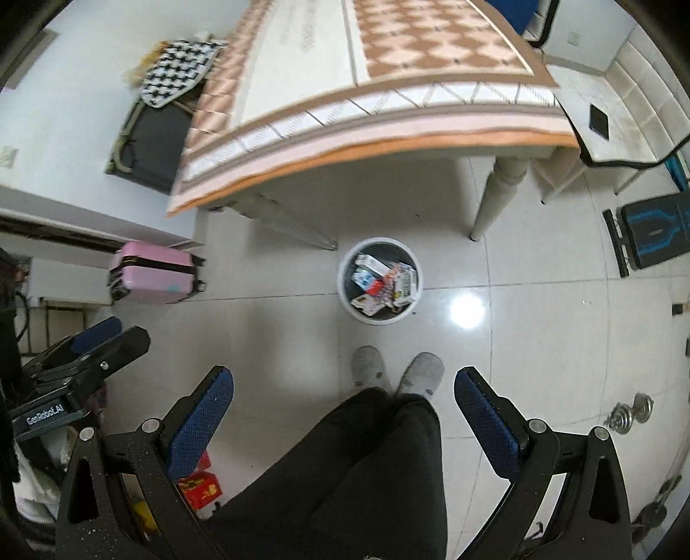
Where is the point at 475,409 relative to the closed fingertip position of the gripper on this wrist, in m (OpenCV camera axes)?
(0.054, 0.011, -0.036)

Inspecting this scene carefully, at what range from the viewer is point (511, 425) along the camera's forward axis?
70 mm

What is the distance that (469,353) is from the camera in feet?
2.859

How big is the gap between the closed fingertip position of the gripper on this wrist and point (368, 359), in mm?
840

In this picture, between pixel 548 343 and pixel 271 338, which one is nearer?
pixel 548 343

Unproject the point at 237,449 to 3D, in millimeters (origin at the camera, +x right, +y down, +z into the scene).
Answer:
(-559, 839, 1174)

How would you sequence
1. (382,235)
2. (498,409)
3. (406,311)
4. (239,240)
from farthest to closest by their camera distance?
(239,240) → (382,235) → (406,311) → (498,409)

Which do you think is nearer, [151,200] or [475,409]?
[475,409]

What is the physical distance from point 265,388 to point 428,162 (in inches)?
47.77

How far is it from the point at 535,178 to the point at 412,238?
0.622 meters

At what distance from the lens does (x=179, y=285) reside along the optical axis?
1.145 metres

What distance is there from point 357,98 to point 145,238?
1.324 metres

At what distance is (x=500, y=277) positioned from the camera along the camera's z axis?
85.3 cm

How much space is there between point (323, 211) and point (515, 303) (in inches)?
33.88

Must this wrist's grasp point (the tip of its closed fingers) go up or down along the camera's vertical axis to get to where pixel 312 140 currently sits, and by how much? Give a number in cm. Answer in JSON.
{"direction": "up", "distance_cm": 25.3}

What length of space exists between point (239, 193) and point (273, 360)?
0.851m

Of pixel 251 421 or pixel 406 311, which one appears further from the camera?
pixel 251 421

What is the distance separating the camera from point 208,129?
0.415 meters

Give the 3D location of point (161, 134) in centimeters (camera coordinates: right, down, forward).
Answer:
(-81.5, -72.4, 83.5)

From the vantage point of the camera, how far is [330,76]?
12.93 inches

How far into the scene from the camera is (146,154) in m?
0.814

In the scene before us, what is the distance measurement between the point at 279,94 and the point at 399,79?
8.19 inches

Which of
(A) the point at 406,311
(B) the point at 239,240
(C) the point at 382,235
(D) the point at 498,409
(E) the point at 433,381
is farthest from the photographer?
(B) the point at 239,240

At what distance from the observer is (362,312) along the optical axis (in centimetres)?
77.8

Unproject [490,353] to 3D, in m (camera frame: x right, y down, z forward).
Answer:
(0.542, 0.215, 0.846)

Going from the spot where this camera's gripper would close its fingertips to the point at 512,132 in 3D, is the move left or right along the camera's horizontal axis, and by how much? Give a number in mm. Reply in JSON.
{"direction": "right", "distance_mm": 218}

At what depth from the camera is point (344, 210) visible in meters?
1.071
